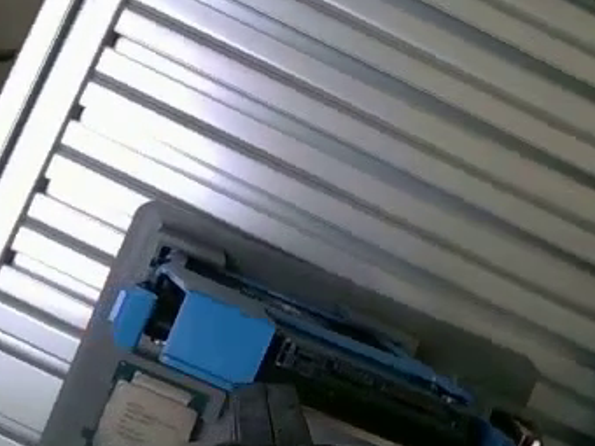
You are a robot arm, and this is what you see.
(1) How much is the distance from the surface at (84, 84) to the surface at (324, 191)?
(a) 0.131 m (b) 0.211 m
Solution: a
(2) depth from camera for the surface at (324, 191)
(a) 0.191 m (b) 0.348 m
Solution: b
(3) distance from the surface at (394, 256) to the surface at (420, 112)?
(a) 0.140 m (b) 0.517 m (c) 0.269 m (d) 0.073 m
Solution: d
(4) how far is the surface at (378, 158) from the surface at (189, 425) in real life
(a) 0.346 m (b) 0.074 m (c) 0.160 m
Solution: c
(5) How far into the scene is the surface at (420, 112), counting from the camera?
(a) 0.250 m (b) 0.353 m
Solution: b
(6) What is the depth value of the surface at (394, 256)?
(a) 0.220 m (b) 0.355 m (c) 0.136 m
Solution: b
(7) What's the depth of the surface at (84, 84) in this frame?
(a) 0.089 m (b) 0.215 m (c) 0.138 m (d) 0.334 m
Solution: d
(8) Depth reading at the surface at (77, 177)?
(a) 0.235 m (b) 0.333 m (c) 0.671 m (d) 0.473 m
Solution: b
